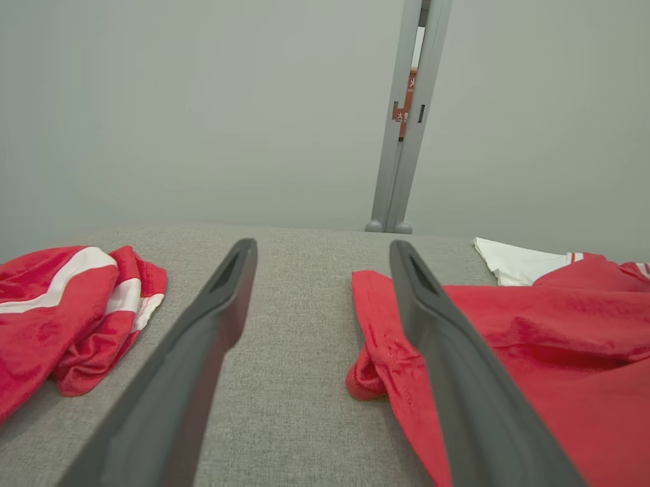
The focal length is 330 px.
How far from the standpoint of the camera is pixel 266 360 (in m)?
0.24

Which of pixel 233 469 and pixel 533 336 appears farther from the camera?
pixel 533 336

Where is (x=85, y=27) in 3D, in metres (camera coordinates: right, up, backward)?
(-0.429, 0.389, -0.540)

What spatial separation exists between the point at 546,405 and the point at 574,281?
0.17m

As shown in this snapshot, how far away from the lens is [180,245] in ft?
1.22

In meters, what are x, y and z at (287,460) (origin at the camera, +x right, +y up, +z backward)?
(-0.021, -0.121, -0.184)

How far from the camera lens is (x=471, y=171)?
716 mm

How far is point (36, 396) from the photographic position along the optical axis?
198mm

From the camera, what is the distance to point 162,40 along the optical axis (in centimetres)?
56.1

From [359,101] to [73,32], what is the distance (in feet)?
1.77

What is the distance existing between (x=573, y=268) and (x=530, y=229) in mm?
512

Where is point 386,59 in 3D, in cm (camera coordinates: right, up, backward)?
(11.4, 34.1, -60.0)

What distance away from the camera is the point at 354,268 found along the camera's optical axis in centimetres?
34.9

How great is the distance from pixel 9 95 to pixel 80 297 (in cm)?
65.4

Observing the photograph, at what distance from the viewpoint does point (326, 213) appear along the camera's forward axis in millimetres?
749

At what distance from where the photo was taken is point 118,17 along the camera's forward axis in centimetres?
53.7

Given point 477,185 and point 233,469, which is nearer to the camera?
point 233,469

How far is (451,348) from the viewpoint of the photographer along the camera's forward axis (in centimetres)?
7.0

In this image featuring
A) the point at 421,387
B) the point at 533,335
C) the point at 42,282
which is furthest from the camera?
the point at 42,282

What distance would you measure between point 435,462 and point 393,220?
630mm

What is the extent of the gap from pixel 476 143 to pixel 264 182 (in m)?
0.45

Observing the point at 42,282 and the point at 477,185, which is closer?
the point at 42,282

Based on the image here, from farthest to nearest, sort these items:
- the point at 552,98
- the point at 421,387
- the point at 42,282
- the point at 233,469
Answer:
the point at 552,98 > the point at 42,282 > the point at 421,387 > the point at 233,469
